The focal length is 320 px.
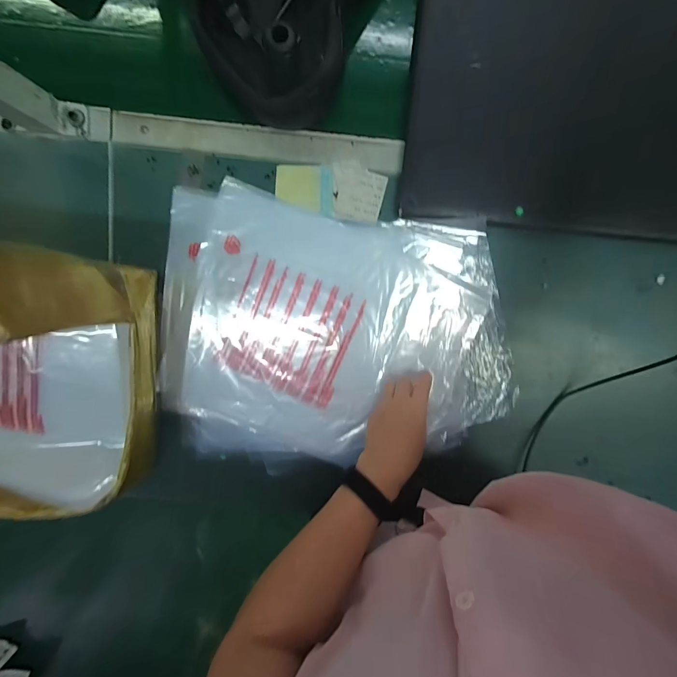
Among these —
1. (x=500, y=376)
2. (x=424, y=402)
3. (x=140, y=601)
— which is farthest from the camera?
(x=140, y=601)

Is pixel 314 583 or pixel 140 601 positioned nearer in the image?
pixel 314 583

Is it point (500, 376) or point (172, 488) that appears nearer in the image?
point (500, 376)

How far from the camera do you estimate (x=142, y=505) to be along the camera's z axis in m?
1.446

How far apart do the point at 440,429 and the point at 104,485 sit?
44.6 centimetres

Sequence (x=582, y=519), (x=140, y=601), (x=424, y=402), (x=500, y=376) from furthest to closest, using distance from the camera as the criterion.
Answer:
(x=140, y=601) > (x=500, y=376) > (x=424, y=402) > (x=582, y=519)

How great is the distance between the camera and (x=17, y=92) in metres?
0.364

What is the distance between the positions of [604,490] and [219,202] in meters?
0.496

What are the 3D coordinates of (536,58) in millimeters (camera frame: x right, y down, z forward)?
(232, -327, 379)

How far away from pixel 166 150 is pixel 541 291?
1.776 ft

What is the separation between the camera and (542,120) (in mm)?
397

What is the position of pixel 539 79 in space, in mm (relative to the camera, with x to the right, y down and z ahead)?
(239, -308, 385)

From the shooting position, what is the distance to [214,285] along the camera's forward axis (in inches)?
17.91

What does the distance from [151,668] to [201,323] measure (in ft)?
5.306

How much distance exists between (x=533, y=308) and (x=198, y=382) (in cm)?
49.2

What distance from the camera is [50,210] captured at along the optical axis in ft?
1.545

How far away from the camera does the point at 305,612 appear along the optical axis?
297 millimetres

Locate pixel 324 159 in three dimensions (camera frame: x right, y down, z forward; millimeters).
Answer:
(-19, -237, 428)

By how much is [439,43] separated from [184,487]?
1.603 meters

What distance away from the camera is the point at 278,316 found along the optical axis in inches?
18.12

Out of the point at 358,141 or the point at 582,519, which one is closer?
the point at 582,519

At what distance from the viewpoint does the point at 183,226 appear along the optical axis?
17.32 inches

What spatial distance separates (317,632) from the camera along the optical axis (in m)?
0.297
